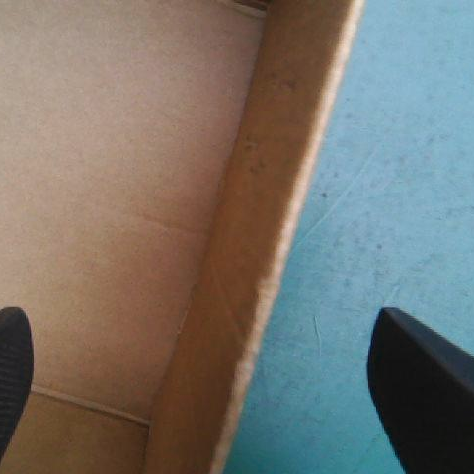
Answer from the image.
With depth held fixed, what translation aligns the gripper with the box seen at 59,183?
Left: 0.057 m, up: 0.014 m

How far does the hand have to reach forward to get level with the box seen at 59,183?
Approximately 0.090 m

